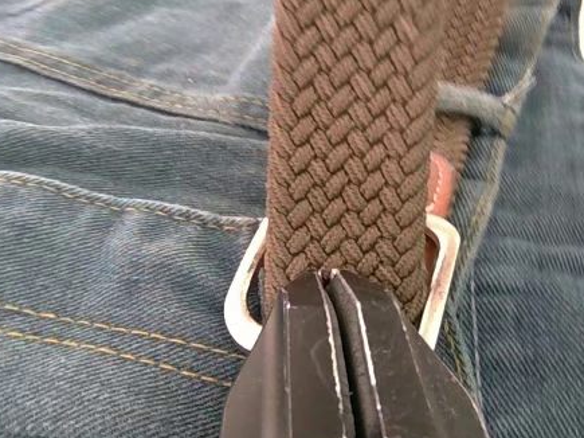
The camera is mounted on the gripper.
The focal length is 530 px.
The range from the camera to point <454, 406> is 6.2 cm.
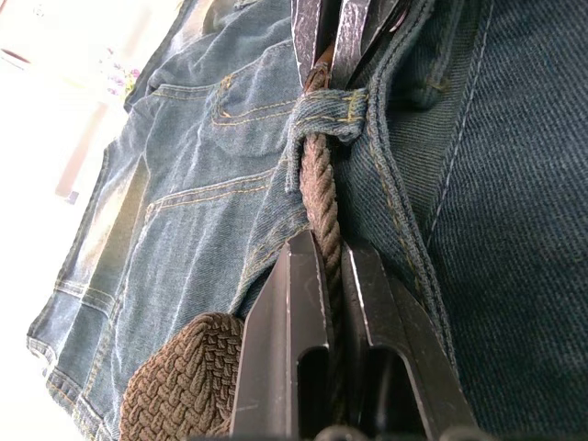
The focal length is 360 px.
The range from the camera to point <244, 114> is 20.1 cm.
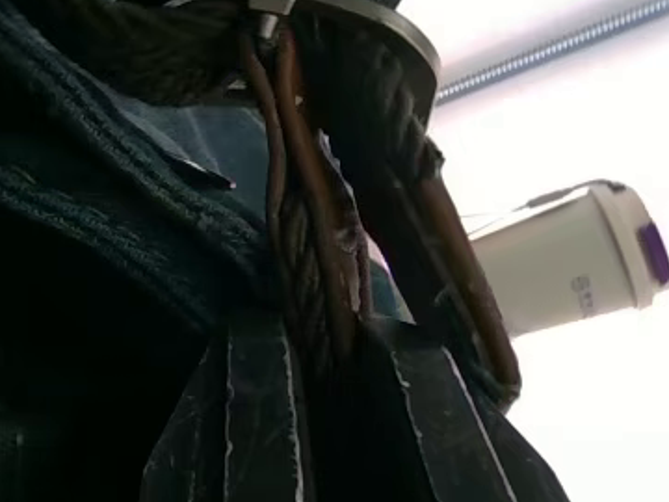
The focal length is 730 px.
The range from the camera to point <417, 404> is 7.3 cm.
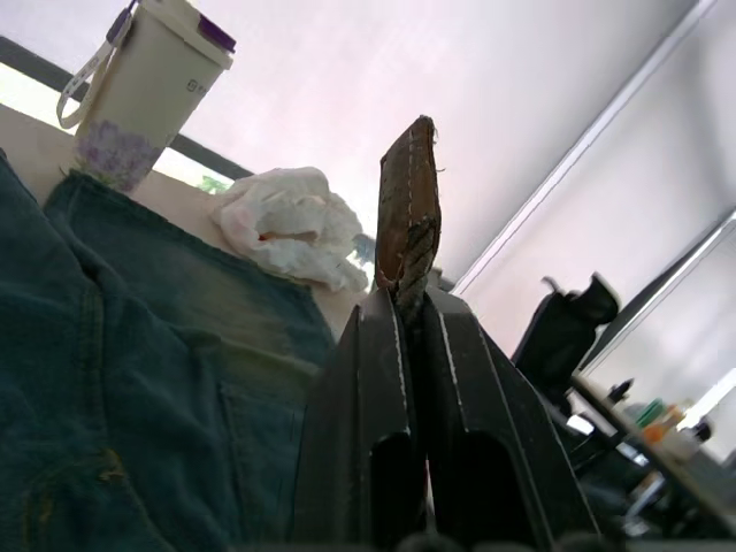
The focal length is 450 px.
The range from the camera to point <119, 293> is 27.7 cm.
